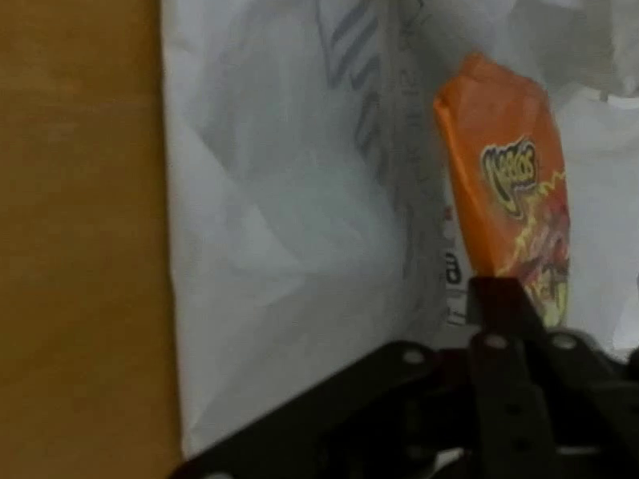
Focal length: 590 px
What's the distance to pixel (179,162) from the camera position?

About 13.9 cm.

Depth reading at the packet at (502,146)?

About 17.3 cm.

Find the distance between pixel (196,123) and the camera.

About 14.0 cm.

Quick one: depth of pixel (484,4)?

About 19.2 cm.

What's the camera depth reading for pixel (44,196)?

About 11.9 cm.

